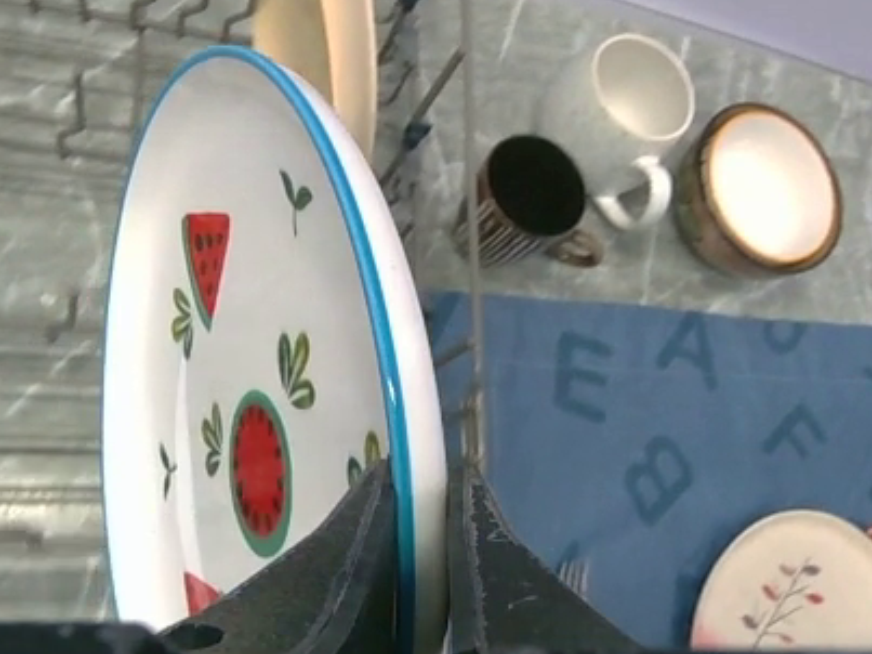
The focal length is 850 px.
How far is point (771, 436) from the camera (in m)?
0.627
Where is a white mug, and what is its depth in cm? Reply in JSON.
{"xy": [619, 105], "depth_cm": 59.0}
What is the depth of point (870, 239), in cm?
72.3
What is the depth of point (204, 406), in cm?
25.8
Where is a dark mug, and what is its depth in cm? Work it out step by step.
Location: (533, 195)
Edges: (539, 137), (539, 252)
Size in pixels = 252 - 137 = 115 px
Real size ≈ 7.2 cm
Distance = focal length · real size / size in pixels = 850 · 7.2 / 115 = 53.2 cm
